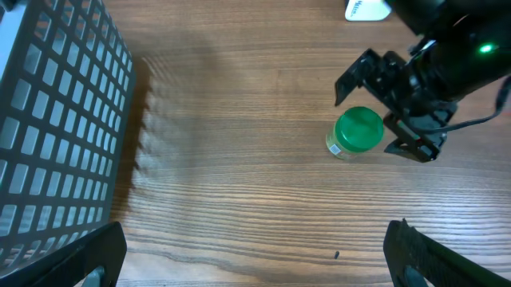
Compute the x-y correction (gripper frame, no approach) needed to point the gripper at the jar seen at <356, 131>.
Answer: right by 14.5 centimeters; down by 7.6 centimeters
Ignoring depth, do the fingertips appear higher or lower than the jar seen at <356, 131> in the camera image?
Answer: lower
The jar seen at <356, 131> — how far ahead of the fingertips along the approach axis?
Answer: about 27.5 centimeters
